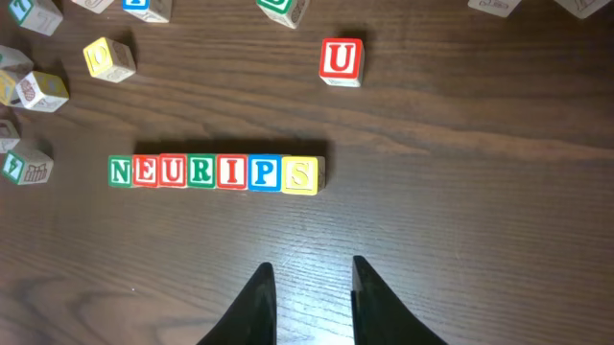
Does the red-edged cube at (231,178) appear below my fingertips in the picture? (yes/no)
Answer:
No
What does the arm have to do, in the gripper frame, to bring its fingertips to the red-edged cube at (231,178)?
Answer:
Left: 6.3 centimetres, down: 4.6 centimetres and forward: 16.8 centimetres
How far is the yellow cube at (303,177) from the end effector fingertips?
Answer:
15.8 centimetres
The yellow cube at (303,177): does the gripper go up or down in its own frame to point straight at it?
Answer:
Down
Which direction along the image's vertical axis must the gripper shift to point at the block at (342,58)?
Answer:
Up
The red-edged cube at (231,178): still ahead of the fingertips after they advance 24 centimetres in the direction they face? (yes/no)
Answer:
No
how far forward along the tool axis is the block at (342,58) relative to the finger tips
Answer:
17.8 centimetres
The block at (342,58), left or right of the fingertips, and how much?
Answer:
Right: 2.8 centimetres
